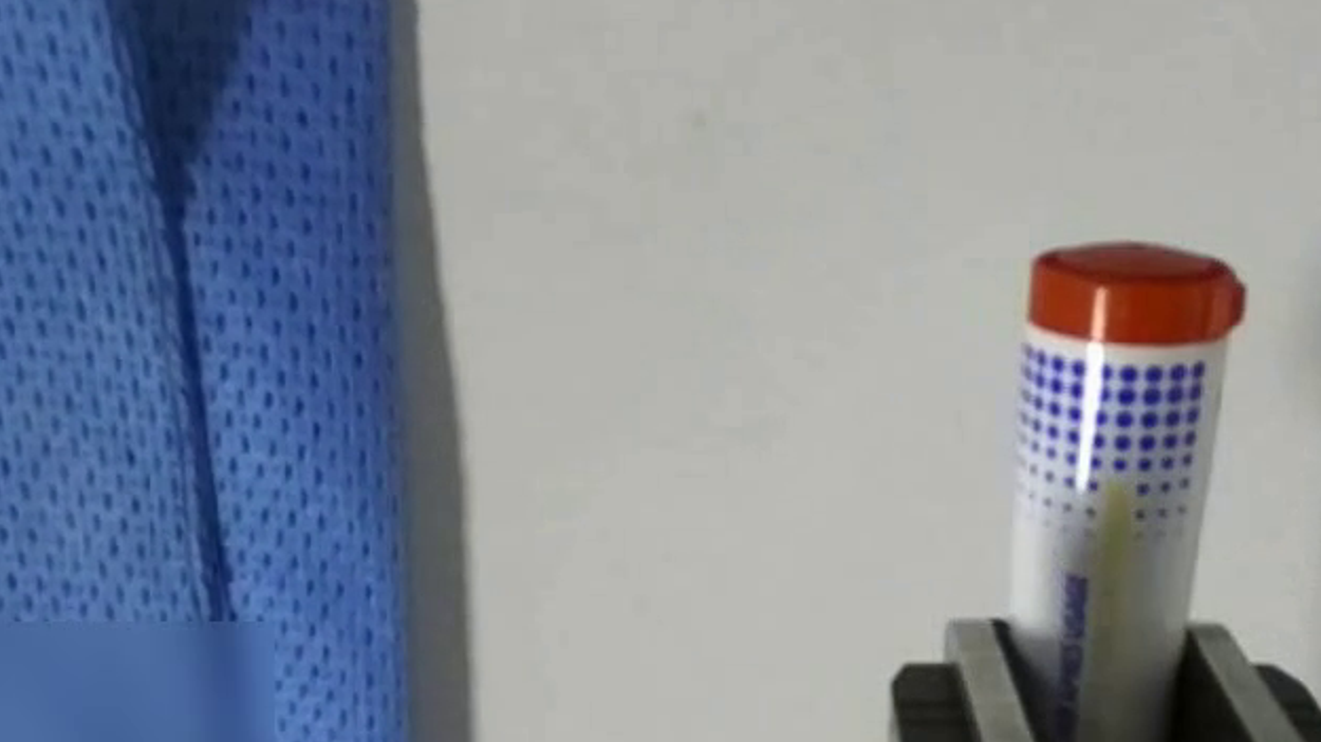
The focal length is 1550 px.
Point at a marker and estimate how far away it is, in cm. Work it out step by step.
Location: (1131, 316)
Edges: (1013, 548), (1191, 577)
Size in the image = √((1191 − 1013)² + (577 − 548)²) = 180 px
Real size ≈ 1.8 cm
Depth = focal length × real size / size in the image = 1550 × 1.8 / 180 = 15.5 cm
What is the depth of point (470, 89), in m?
0.204
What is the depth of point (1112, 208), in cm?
22.0
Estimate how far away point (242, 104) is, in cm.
19.6
